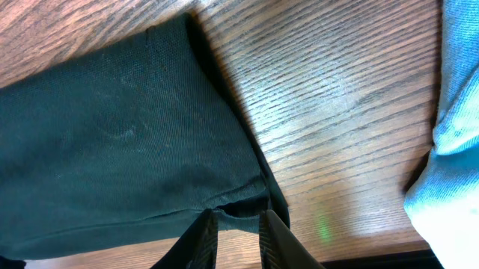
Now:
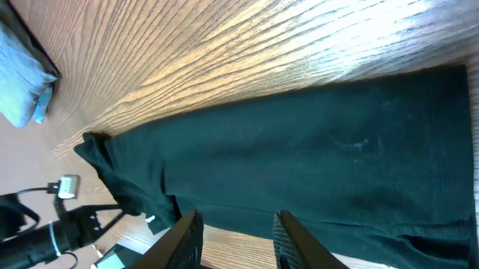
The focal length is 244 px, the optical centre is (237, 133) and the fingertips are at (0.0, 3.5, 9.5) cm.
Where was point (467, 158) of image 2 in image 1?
[230, 118]
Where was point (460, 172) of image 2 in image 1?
[233, 133]
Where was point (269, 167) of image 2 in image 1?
[59, 180]
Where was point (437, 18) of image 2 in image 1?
out of view
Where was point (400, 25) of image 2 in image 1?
out of view
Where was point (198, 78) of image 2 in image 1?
out of view
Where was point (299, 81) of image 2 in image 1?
[30, 61]
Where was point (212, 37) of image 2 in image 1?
out of view
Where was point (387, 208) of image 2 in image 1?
[194, 187]
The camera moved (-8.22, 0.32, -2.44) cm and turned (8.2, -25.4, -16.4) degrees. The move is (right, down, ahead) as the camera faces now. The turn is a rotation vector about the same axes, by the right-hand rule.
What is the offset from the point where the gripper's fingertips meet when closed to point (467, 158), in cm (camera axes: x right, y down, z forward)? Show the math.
In image 1: (230, 118)
Lens distortion: small
Without the rotation = (230, 118) rotated by (-8.2, 25.4, 16.4) degrees = (343, 169)
Disparity in x = 343 - 467 = -124 px
Pixels from centre = 343 - 237 = 106 px
Depth = (focal length × move right - pixels from centre × move ahead) / disparity = (244 × (-8.22) - 106 × (-2.44)) / (-124) = (-2005.68 - (-258.64)) / (-124) = -1747.04 / (-124) = 14.1 cm
Right of the camera ≈ 13.5 cm
Down from the camera ≈ 1.4 cm
From the fingertips = (right, down, depth) - fingertips = (13.5, 1.4, 14.1) - (0.0, 3.5, 9.5) = (13.5, -2.1, 4.6) cm
If I closed now, would that point be between the fingertips? no
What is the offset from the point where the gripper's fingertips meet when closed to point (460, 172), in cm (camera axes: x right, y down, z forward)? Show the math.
In image 1: (233, 133)
Lens distortion: small
Without the rotation = (233, 133) rotated by (-8.2, 25.4, 16.4) degrees = (342, 186)
Disparity in x = 342 - 460 = -118 px
Pixels from centre = 342 - 237 = 105 px
Depth = (focal length × move right - pixels from centre × move ahead) / disparity = (244 × (-8.22) - 105 × (-2.44)) / (-118) = (-2005.68 - (-256.2)) / (-118) = -1749.48 / (-118) = 14.8 cm
Right of the camera ≈ 13.7 cm
Down from the camera ≈ 2.4 cm
From the fingertips = (right, down, depth) - fingertips = (13.7, 2.4, 14.8) - (0.0, 3.5, 9.5) = (13.7, -1.1, 5.3) cm
If I closed now, would that point be between the fingertips? no
